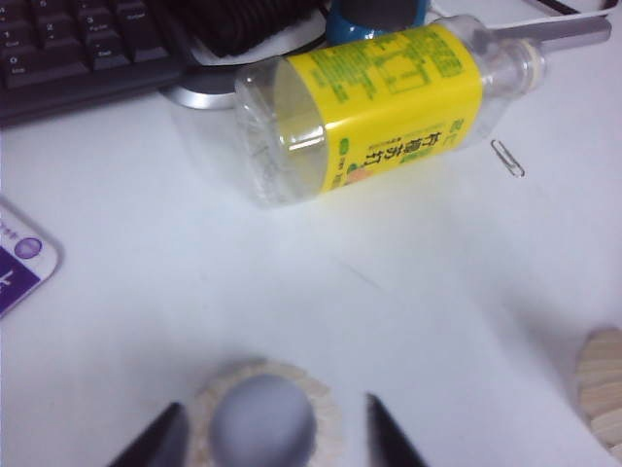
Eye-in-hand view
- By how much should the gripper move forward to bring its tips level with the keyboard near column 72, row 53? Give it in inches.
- 6.5 in
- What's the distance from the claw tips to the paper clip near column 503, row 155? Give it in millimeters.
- 222 mm
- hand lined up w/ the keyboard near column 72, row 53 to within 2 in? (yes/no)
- no
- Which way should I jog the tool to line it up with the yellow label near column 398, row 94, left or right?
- right
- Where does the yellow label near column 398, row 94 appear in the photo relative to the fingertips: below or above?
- above
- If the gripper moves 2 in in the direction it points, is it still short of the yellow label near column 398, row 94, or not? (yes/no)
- yes
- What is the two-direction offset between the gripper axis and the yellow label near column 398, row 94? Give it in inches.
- 1.7 in to the right, 1.5 in up
